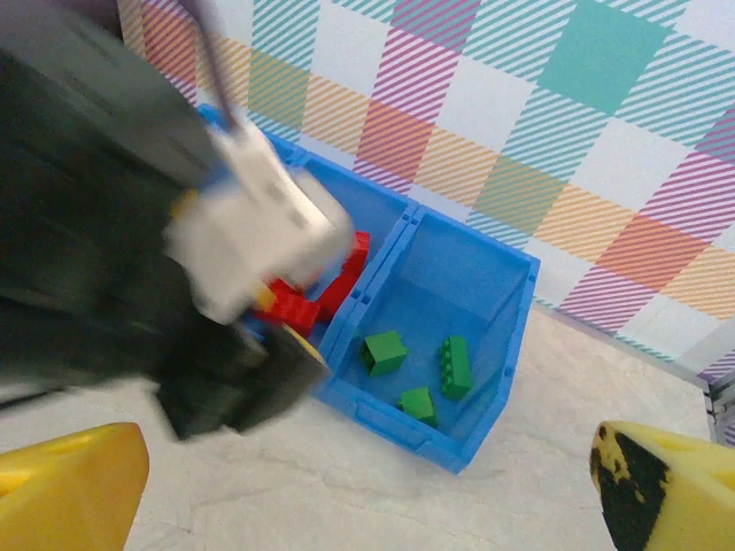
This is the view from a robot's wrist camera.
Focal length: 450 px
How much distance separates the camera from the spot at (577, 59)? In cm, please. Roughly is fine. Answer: 46cm.
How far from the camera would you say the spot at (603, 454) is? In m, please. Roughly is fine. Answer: 0.09m.
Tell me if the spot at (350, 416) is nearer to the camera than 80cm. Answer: Yes.
